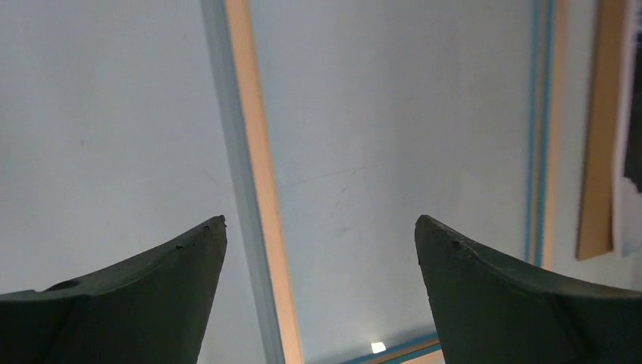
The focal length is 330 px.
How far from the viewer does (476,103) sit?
346 mm

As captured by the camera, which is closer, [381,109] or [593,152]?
[381,109]

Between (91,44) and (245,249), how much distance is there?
20.8 cm

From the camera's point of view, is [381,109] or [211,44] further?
[381,109]

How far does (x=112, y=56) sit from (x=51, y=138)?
7.9cm

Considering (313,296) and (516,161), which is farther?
(516,161)

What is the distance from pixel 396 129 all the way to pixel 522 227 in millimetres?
217

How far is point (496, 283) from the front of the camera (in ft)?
0.26

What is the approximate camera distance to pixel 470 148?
355 mm

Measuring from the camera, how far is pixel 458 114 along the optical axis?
0.34 m

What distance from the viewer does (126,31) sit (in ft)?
0.82

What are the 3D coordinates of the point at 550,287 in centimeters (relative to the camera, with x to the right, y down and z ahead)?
(4.8, 2.2, 6.8)

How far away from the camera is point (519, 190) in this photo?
0.39m

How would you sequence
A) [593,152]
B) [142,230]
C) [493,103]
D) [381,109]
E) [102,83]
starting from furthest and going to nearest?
[593,152]
[493,103]
[381,109]
[142,230]
[102,83]

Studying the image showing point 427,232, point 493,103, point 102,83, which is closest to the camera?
point 427,232

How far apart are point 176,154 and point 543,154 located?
1.273ft

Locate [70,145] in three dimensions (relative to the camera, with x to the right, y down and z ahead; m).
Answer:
(-0.198, -0.028, 0.256)

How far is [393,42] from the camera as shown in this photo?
0.31 m

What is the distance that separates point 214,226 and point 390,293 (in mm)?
281

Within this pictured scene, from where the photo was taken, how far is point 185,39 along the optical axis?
0.860ft

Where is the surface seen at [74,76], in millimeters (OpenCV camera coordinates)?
(-188, -81, 248)

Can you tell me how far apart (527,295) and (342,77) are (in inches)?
10.41

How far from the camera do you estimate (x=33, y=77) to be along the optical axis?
0.24 metres
